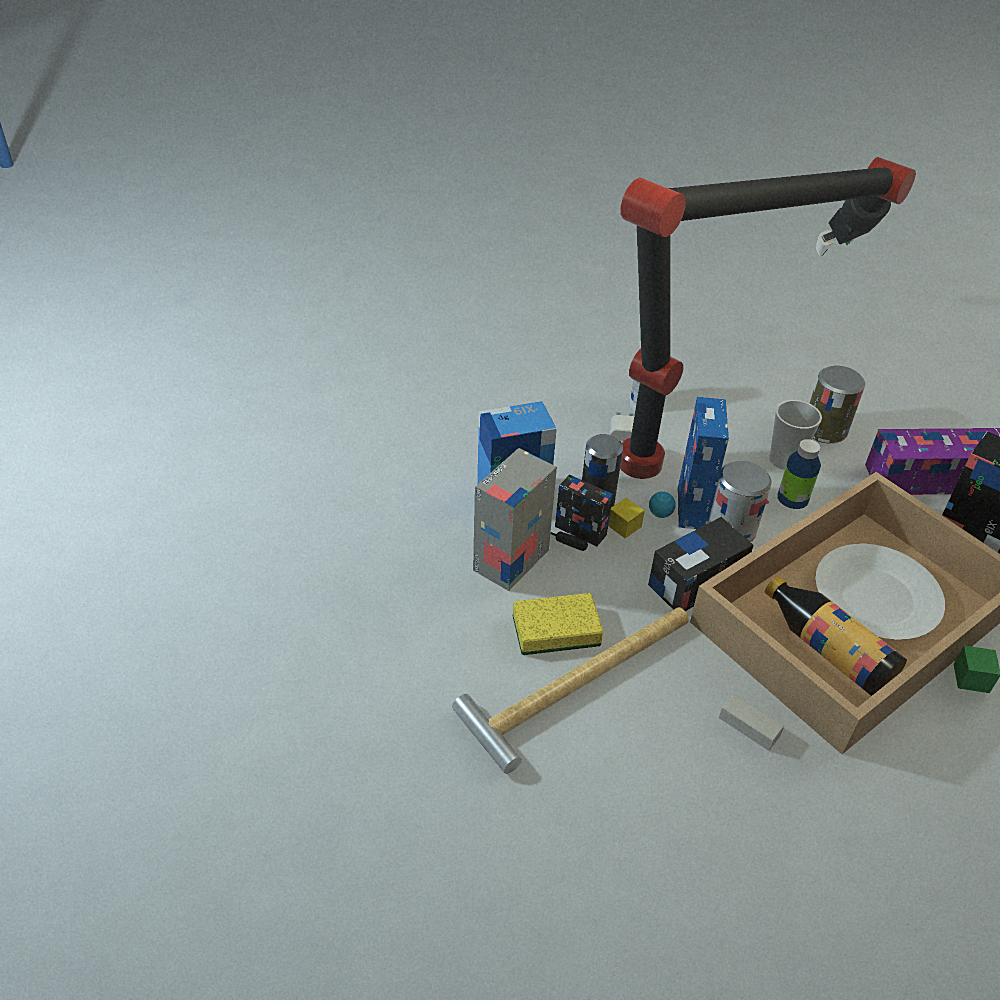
I need the actual distance from the block at (751, 722) to the hammer at (556, 691), not the on-screen one. In centimetres, please. Use a full sentence.
=> The hammer at (556, 691) lies at a distance from the block at (751, 722) of about 24 cm.
Would you say the block at (751, 722) sits under 70 cm away from the camera?
=> nope
How much distance separates the camera from the hammer at (556, 691) (centimetres)? Use a full sentence.
=> The range from the camera to the hammer at (556, 691) is 128 cm.
Please identify which of the ball at (662, 504) and pixel (426, 119) is nearest the camera. Use a full sentence.
=> Of pixel (426, 119) and the ball at (662, 504), the one nearer the lens is the ball at (662, 504).
Could you estimate how far pixel (757, 510) is from the camera (centimetres)? Use a full sentence.
=> The camera's distance to pixel (757, 510) comes out to 145 cm.
